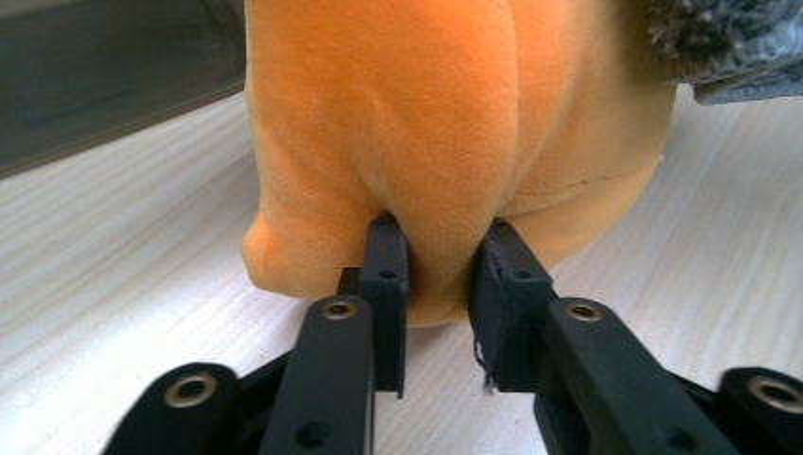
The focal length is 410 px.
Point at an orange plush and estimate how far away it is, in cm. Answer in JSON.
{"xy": [453, 112], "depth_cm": 7.8}
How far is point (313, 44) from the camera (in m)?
0.085
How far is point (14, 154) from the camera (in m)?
0.178
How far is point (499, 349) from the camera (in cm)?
7.9
